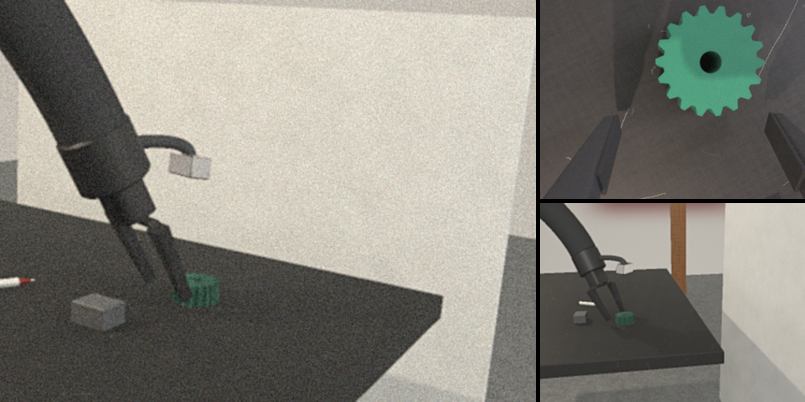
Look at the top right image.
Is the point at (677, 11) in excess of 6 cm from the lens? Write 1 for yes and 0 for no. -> 1
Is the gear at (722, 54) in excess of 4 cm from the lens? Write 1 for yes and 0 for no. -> 1
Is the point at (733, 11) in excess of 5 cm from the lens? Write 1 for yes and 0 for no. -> 1
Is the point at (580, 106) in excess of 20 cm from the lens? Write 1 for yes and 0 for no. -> 0
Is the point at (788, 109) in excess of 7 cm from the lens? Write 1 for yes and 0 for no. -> 1
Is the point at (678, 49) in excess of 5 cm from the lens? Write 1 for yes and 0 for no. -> 1
